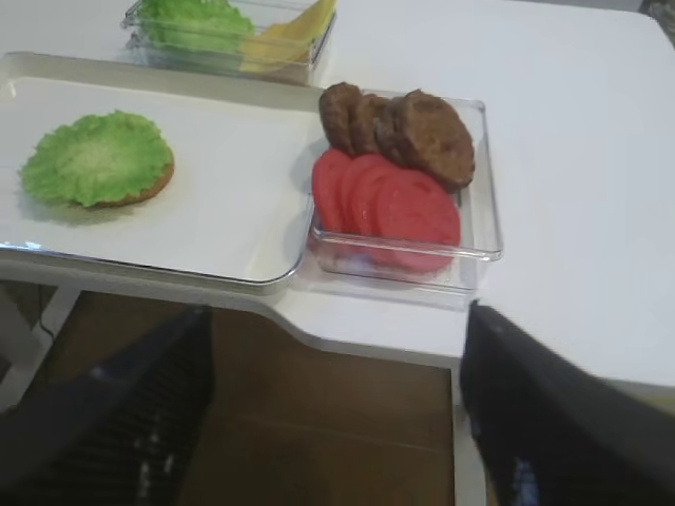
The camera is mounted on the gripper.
Which way should I jog the tool to line it up with the green frilly lettuce @ (95, 160), left or right? Reply in plain English.
Answer:
Pretty sure it's left.
By how much should the gripper move forward to bring its tips level with the green frilly lettuce @ (95, 160)? In meters, please. Reply in plain English.
Answer:
0.329 m more.
